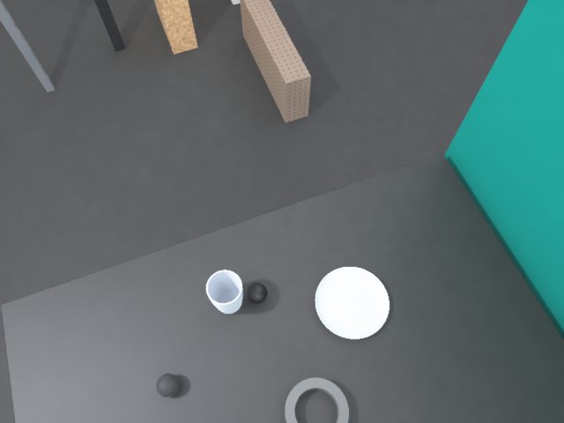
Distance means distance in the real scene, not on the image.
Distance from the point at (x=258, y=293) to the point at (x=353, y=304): 18.8 cm
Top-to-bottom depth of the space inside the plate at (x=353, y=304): 1.0 cm
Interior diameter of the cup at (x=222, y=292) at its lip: 6.0 cm
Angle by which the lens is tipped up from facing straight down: 27°
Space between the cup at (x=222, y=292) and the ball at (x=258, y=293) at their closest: 0.8 cm
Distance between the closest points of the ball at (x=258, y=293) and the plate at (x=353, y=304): 9.3 cm
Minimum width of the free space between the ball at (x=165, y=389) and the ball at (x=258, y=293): 18.9 cm
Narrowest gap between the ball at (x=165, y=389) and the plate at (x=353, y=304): 28.0 cm
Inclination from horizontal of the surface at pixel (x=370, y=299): 0°
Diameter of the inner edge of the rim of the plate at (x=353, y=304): 13.9 cm
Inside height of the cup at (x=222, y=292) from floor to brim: 8.6 cm
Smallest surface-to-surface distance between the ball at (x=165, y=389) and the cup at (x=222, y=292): 13.8 cm
